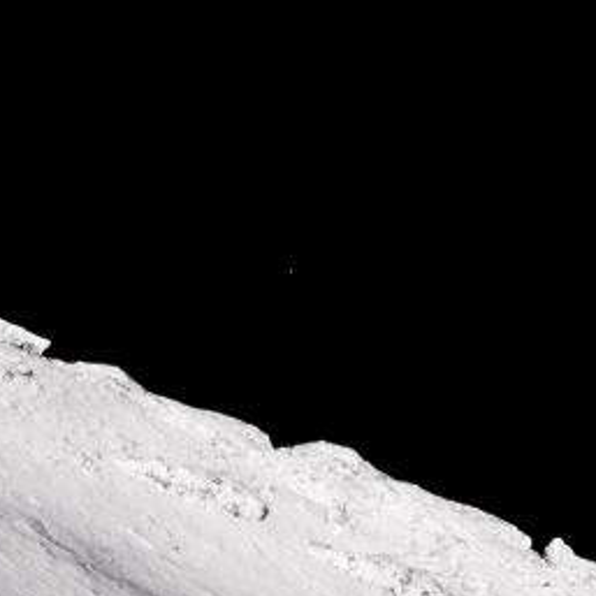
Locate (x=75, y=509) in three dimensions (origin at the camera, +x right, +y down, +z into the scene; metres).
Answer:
(-13.93, 13.26, 44.16)

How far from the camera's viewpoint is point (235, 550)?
50.4m

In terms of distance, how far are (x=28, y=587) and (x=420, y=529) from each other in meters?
46.9

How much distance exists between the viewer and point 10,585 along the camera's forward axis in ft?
87.2

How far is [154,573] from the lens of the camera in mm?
40247

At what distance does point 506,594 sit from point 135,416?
3369 centimetres

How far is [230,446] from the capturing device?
2776 inches

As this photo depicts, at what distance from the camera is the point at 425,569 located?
60.3 m

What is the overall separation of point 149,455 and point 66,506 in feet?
48.8

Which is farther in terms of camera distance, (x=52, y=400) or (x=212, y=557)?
(x=52, y=400)

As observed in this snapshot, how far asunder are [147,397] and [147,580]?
35378 millimetres

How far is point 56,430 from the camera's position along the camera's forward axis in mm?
53173

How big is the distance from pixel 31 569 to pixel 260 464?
4036 centimetres

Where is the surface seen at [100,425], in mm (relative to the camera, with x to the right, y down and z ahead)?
(-16266, 10617, 58498)

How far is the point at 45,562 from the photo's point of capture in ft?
105

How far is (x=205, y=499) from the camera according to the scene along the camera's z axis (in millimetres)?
54555

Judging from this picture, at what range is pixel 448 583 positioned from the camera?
59.5m

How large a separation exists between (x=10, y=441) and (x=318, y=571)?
77.3 ft

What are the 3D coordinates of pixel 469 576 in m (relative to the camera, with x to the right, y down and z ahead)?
(12.97, 22.12, 60.64)
